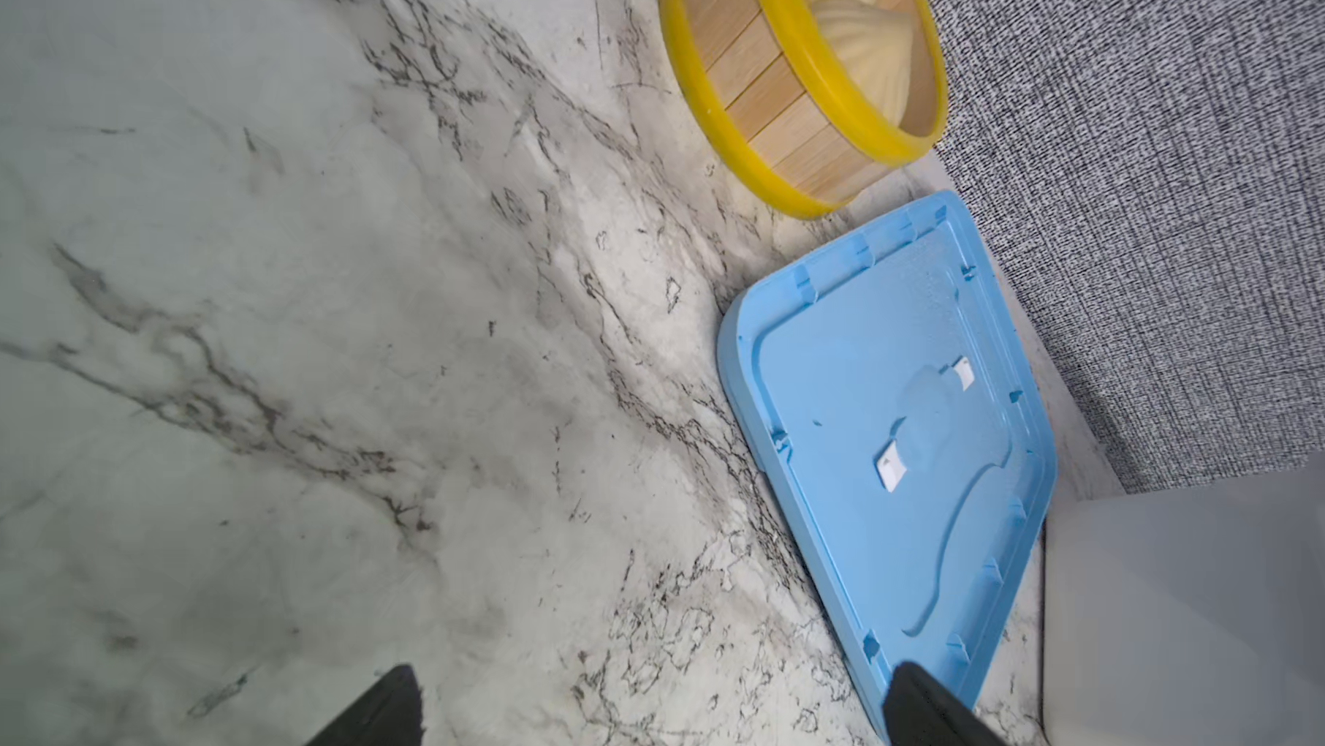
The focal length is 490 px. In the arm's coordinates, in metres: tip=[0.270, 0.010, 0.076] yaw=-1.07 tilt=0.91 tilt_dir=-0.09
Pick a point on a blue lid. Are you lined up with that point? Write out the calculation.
Blue lid: at (872, 357)
Where the gripper would land if it went straight down: (510, 641)
Offset right in the picture ≈ 0.212 m
Offset up in the picture ≈ 0.129 m
Picture right, in the arm's axes = (cos(yaw), sin(yaw)) = (cos(-1.07), sin(-1.07)) = (0.480, -0.877)
Picture up, in the arm's axes = (-sin(yaw), cos(yaw)) = (0.877, 0.480)
Move = offset right × picture right + offset up × picture up = 0.212 × (0.480, -0.877) + 0.129 × (0.877, 0.480) = (0.215, -0.124) m
New position = tip + move = (0.270, 0.010) + (0.215, -0.124) = (0.485, -0.114) m
Distance to move = √(0.215² + (-0.124)²) = 0.248 m
Lined up (within 0.02 m)? 0.248 ≥ 0.02, so no
